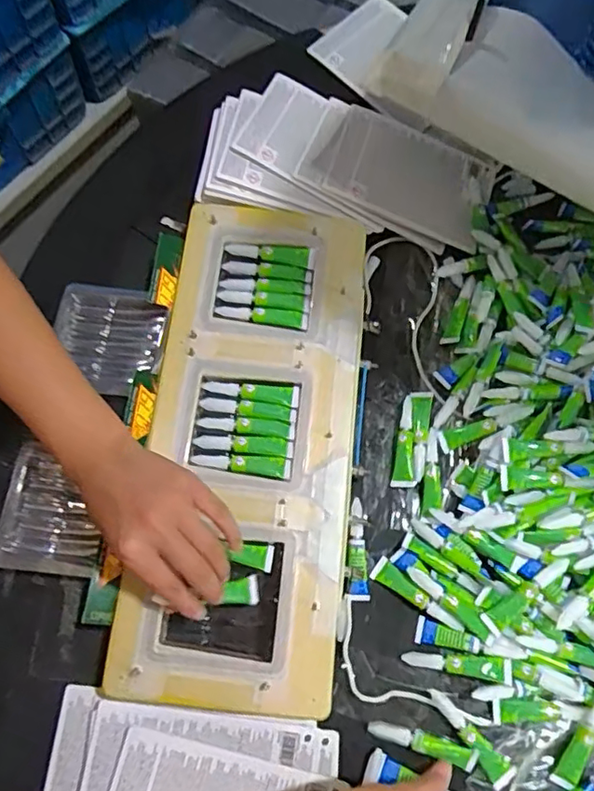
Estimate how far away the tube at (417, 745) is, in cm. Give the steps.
Edge pixels: (370, 722), (477, 762)
Physical size ≈ 8.7 cm
Size in the image = √((477 − 370)² + (762 − 722)²) = 114 px
Focal length ≈ 590 px
Depth = focal length × physical size ÷ size in the image = 590 × 8.7 ÷ 114 = 45.0 cm
